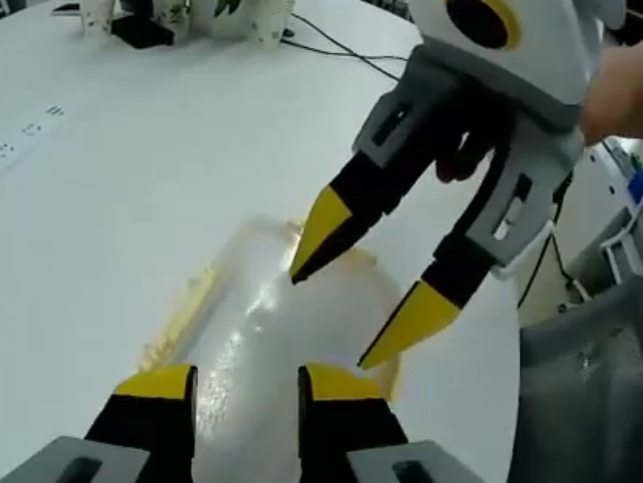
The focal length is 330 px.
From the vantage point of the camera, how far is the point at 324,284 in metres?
0.269

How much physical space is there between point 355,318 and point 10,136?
405 mm

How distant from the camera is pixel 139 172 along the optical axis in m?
0.265

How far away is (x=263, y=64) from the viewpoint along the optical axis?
48.0 centimetres

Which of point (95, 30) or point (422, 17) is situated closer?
point (422, 17)

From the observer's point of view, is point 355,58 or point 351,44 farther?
point 351,44

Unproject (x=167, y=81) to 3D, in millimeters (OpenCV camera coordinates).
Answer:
(-199, -215, 368)

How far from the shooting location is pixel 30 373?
138mm

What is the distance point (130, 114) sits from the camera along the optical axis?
307 millimetres

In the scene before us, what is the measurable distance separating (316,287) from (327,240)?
0.117 meters

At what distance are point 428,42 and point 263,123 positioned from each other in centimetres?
28.5

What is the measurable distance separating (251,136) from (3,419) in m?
0.360

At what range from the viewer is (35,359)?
14.4 centimetres

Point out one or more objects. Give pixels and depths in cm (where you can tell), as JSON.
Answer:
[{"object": "grey chair", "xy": [589, 413]}, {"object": "white table", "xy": [36, 265], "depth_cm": 17.8}, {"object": "clear plastic food container", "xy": [277, 343]}]

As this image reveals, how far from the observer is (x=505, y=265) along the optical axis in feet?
0.362

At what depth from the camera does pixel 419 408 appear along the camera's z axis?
9.14 inches

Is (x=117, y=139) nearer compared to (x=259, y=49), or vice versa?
(x=117, y=139)

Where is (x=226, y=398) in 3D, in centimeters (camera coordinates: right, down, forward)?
(-5.6, 10.2, 18.9)
